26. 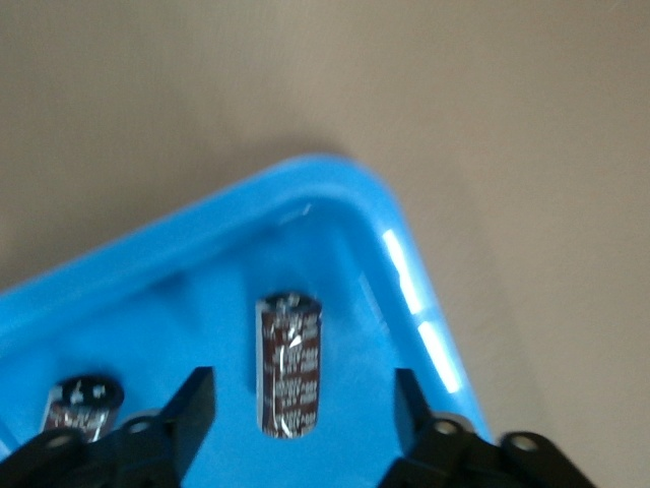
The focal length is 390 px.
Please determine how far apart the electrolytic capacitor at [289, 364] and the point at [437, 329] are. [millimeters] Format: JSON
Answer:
{"result_mm": 68}
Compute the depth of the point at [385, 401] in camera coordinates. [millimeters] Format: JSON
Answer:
{"result_mm": 210}
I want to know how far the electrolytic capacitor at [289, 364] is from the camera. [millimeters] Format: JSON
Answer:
{"result_mm": 179}
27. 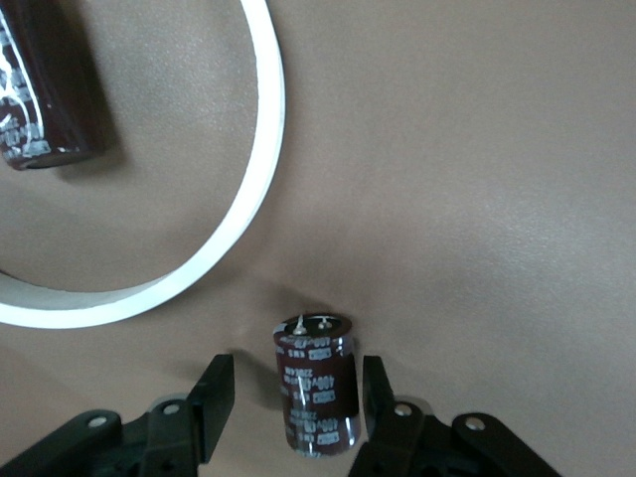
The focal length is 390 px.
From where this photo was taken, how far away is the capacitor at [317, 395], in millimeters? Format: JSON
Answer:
{"result_mm": 137}
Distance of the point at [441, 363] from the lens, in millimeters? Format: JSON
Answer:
{"result_mm": 164}
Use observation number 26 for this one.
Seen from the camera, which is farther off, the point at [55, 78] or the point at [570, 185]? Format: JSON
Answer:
{"result": "point at [570, 185]"}
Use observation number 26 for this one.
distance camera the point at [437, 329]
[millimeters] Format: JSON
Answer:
{"result_mm": 173}
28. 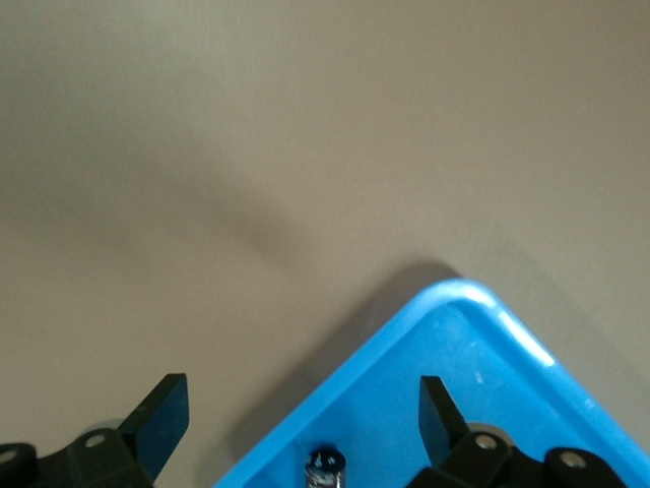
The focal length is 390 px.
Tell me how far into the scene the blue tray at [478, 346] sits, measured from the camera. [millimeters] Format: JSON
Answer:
{"result_mm": 288}
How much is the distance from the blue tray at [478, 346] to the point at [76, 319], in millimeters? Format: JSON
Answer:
{"result_mm": 288}
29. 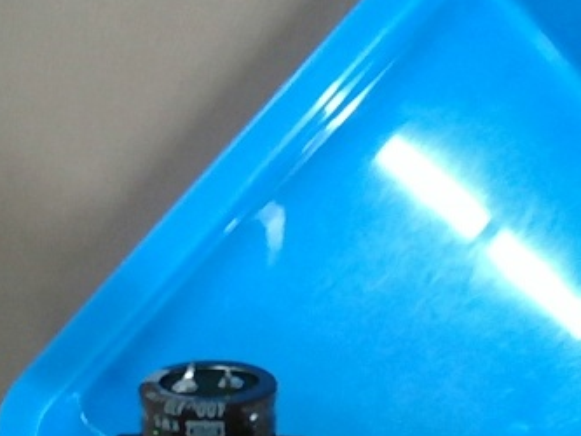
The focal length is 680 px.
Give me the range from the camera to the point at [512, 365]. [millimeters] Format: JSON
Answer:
{"result_mm": 262}
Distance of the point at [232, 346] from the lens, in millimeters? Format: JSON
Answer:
{"result_mm": 242}
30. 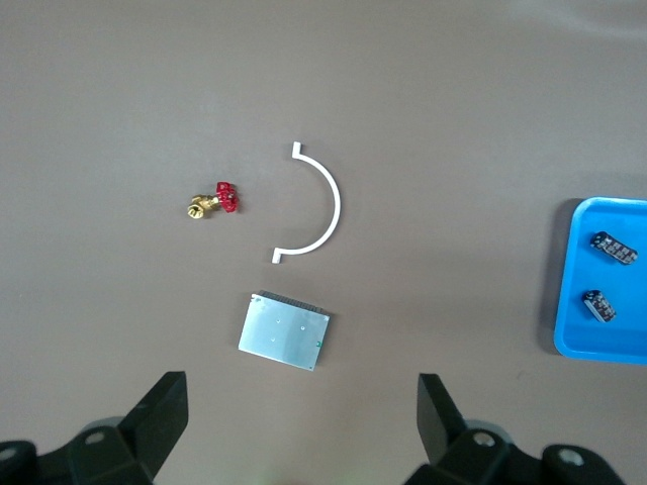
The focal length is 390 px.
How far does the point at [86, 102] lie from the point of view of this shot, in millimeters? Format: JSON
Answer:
{"result_mm": 640}
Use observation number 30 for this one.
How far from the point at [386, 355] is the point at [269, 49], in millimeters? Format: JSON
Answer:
{"result_mm": 541}
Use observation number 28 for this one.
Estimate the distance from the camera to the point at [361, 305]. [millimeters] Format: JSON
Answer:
{"result_mm": 281}
